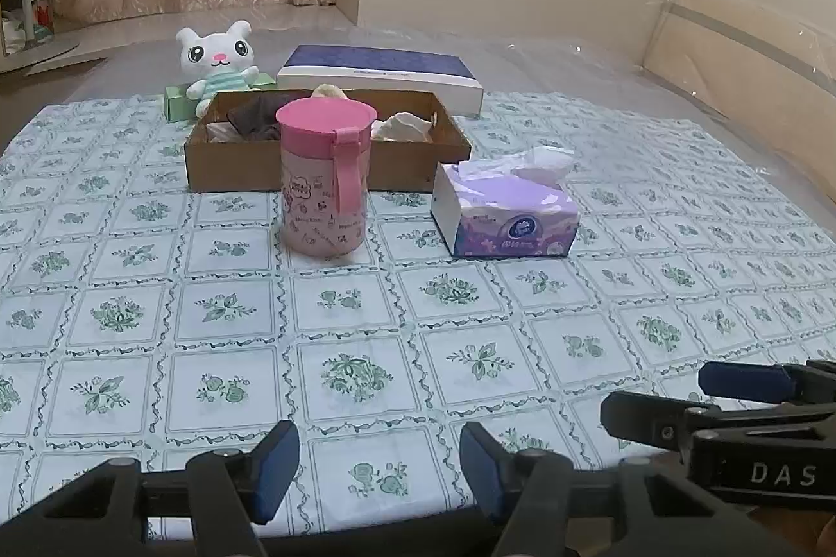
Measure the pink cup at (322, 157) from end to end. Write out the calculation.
Actual span ≈ 15.7 cm
Edges: (313, 255), (328, 97)
Apparent span = sqrt((328 - 313)^2 + (255 - 97)^2) = 159 px
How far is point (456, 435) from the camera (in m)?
0.33
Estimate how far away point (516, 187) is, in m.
0.47
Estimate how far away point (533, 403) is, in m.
0.35
